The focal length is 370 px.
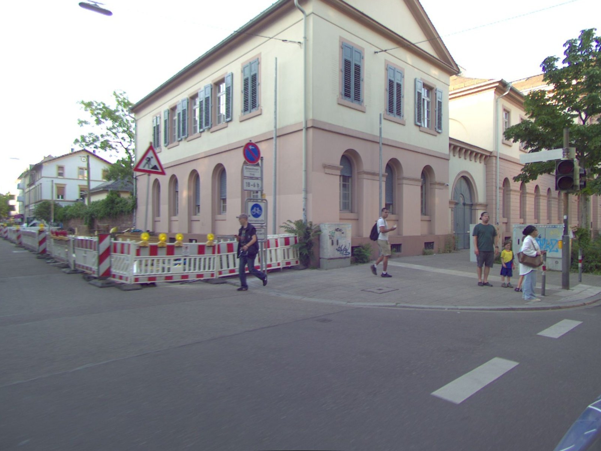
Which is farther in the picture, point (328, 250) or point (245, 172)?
point (328, 250)

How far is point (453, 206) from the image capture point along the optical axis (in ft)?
62.6

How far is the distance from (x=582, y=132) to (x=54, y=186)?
6866 cm

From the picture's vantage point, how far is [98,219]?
3137 cm

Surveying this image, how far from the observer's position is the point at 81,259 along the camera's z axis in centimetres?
1105

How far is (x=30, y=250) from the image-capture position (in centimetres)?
2062

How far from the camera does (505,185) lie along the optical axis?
2255 cm

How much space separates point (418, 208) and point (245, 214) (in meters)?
9.72

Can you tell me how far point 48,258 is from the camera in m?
16.1

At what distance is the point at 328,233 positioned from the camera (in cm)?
1182

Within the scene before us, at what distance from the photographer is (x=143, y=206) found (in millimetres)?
23449

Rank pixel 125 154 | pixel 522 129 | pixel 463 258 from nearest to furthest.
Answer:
pixel 522 129
pixel 463 258
pixel 125 154

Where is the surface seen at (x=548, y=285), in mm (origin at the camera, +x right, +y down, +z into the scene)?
(6437, 1483, 9698)

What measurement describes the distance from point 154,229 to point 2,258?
7.42 metres

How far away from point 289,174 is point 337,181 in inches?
65.8

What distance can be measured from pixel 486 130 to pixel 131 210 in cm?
2272

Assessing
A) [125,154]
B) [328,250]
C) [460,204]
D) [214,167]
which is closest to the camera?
[328,250]

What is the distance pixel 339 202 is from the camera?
13666 millimetres

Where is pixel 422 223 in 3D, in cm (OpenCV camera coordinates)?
(551, -9, 1683)

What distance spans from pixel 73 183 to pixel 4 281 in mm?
60861

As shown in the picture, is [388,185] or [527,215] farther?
[527,215]

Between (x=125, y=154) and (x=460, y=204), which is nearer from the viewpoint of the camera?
(x=460, y=204)

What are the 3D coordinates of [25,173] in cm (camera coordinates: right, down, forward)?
(-5407, -983, 7337)
